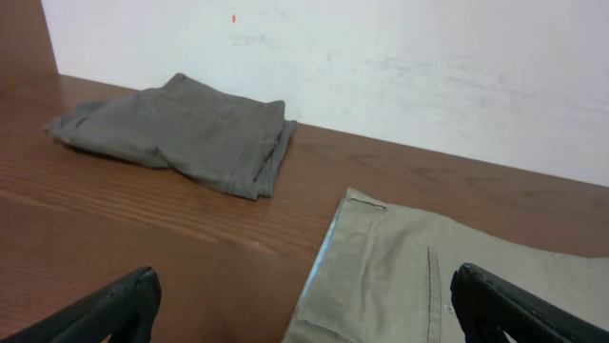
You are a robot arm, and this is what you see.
Operator: In which direction and by how much should the end effector translate sideways to align with the light khaki garment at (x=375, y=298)? Roughly is fine. Say it as you would aloud.
Robot: right by sixty-five millimetres
Operator: Project the fingertip-to-light khaki garment vector onto the approach axis: how long is it? Roughly is fine. Say it as you would aloud.
Robot: one hundred thirty-nine millimetres
